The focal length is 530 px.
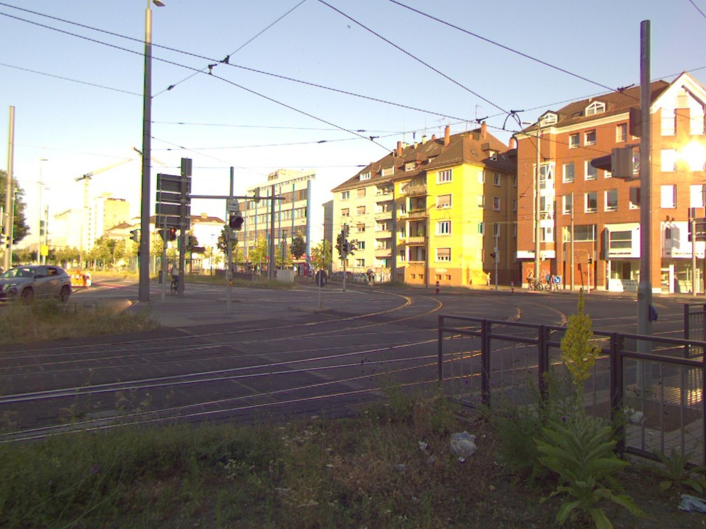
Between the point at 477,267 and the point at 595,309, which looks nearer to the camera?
the point at 595,309

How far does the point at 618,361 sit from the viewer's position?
8.70 metres

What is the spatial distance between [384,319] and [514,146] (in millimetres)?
51888

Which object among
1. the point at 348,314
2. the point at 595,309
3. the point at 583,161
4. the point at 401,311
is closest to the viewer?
the point at 348,314

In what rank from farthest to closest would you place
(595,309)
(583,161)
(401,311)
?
(583,161) > (595,309) > (401,311)

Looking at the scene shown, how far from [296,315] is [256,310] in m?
1.76

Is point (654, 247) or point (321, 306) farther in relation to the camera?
point (654, 247)

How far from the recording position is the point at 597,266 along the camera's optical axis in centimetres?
5518

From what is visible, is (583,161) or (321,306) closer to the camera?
(321,306)

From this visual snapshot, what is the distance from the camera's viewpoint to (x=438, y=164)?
228 feet

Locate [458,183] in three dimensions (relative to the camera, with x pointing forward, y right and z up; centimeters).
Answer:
(6681, 1310, 973)

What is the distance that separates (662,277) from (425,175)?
2972 cm

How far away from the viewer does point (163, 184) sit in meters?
26.6

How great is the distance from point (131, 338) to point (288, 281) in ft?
96.0

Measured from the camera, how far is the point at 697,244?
168 feet

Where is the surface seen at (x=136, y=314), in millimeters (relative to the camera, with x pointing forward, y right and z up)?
(12474, -5284, -1182)

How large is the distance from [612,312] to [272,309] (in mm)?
11711

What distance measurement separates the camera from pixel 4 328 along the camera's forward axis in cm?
1059

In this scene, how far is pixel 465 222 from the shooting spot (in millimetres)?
67357

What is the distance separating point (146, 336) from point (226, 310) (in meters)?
5.89

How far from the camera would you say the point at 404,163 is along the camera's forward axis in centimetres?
7912

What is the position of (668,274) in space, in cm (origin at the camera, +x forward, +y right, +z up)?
(5480, 3112, -92)

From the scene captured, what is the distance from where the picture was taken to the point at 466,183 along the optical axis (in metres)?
67.5
